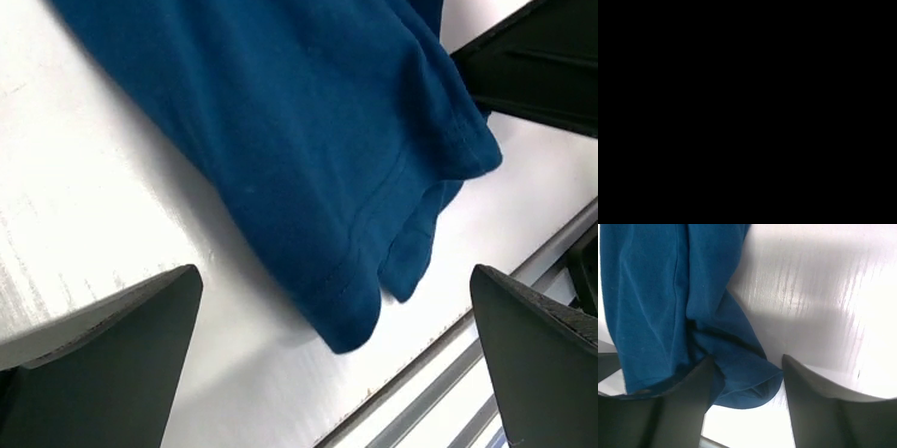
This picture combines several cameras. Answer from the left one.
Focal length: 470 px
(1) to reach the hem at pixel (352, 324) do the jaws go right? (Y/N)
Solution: Y
